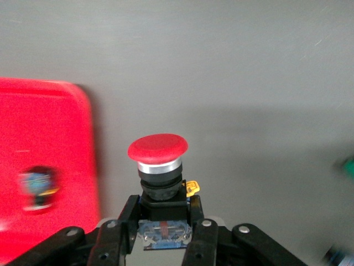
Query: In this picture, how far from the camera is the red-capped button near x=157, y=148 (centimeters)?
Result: About 13.0 cm.
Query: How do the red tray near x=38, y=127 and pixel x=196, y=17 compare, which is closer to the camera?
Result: Pixel x=196, y=17.
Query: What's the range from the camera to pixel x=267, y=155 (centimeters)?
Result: About 34.0 cm.
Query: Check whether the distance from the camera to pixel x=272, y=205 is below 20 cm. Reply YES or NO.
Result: NO.
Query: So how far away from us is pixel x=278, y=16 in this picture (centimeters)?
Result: About 27.9 cm.
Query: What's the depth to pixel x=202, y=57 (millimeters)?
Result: About 297 mm.
